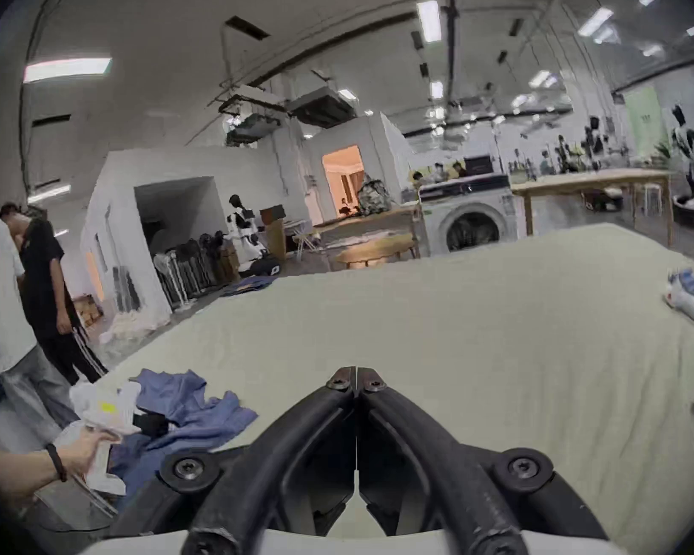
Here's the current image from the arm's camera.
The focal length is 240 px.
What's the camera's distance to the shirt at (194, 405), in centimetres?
43 cm
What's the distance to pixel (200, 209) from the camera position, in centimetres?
499 cm
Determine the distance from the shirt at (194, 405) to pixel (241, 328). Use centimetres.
36 cm
